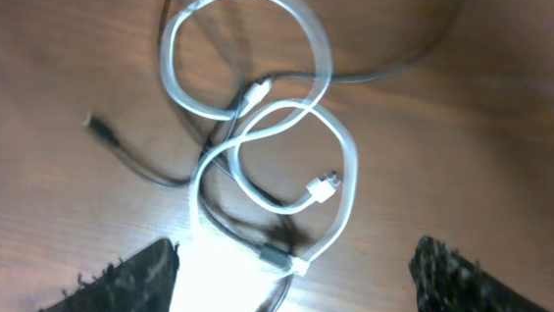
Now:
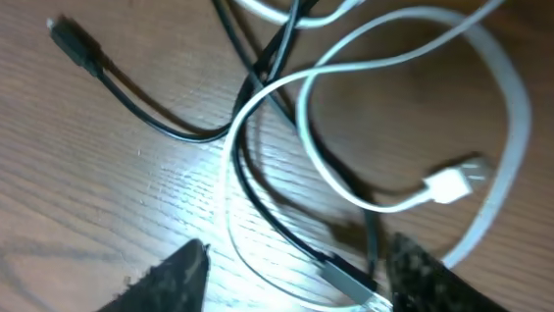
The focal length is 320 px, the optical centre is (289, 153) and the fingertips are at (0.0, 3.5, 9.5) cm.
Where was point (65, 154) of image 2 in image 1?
[87, 217]
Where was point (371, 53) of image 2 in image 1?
[266, 127]
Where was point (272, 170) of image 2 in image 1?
[226, 203]
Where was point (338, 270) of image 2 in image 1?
[270, 253]
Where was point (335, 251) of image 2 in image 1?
[267, 243]
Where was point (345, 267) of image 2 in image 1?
[273, 249]
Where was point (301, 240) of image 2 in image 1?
[246, 240]
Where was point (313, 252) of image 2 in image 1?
[254, 245]
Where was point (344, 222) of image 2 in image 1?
[271, 227]
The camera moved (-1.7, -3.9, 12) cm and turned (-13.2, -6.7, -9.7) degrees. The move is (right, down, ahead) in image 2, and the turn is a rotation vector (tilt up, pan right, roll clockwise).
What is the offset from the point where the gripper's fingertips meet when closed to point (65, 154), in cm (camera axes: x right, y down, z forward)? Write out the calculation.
Match in image 1: (87, 217)
Lens distortion: small
With the camera's turn undone = (87, 217) rotated by (13.2, 6.7, 9.7) degrees = (136, 112)
Disparity in x = 136 − 65 = 71 px
Pixels from centre = 136 − 289 = -153 px
Depth = (focal length × move right − pixels from centre × move ahead) ÷ disparity = (320 × (-1.7) − (-153) × 12) ÷ 71 = (-544 − (-1836)) ÷ 71 = 1292 ÷ 71 = 18.2 cm
Right of the camera ≈ -12.9 cm
Down from the camera ≈ 0.1 cm
Offset = (right, down, depth) − fingertips = (-12.9, 0.1, 18.2) − (0.0, 3.5, 9.5) = (-12.9, -3.4, 8.7) cm
Between the fingers? no
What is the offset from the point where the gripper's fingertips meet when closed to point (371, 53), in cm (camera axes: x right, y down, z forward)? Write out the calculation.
Match in image 1: (266, 127)
Lens distortion: small
With the camera's turn undone = (266, 127) rotated by (13.2, 6.7, 9.7) degrees = (315, 50)
Disparity in x = 315 − 371 = -56 px
Pixels from centre = 315 − 289 = 26 px
Depth = (focal length × move right − pixels from centre × move ahead) ÷ disparity = (320 × (-1.7) − 26 × 12) ÷ (-56) = (-544 − 312) ÷ (-56) = -856 ÷ (-56) = 15.3 cm
Right of the camera = (x − centre x) × depth ÷ focal length = (371 − 289) × 15.3 ÷ 320 = 3.9 cm
Down from the camera = (y − centre y) × depth ÷ focal length = (53 − 153) × 15.3 ÷ 320 = -4.8 cm
Offset = (right, down, depth) − fingertips = (3.9, -4.8, 15.3) − (0.0, 3.5, 9.5) = (3.9, -8.3, 5.8) cm
Between the fingers? no
